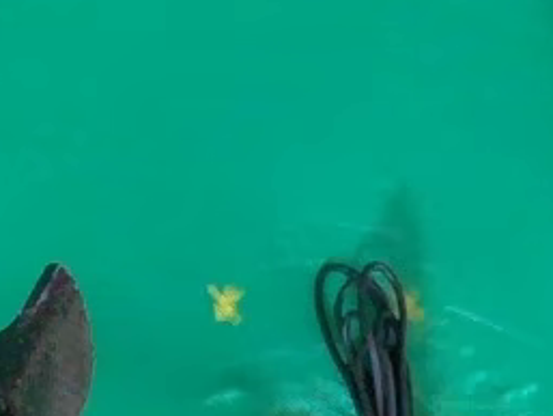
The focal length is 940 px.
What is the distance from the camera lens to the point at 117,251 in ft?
1.156

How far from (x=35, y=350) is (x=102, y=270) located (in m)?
0.229

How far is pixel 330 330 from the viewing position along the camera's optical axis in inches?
13.78

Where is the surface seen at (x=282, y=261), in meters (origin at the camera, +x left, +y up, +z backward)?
(-0.003, -0.021, -0.358)

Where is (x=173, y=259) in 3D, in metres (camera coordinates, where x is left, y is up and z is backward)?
(0.038, -0.020, -0.353)

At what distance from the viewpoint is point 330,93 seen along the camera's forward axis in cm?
38.6

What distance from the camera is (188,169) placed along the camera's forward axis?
0.367 meters

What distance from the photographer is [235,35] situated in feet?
1.282

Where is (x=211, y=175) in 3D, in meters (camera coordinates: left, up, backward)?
(0.024, 0.012, -0.367)

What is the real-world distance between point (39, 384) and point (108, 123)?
256 mm

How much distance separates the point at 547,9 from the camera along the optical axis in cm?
41.3

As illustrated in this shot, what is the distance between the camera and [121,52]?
38.2cm

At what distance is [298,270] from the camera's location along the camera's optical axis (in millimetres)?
357

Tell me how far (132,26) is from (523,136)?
167 mm

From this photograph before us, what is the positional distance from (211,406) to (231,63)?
13.9 centimetres

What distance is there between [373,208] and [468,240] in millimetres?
40

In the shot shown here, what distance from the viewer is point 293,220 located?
36.4 centimetres

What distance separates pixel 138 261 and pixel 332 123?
0.314ft
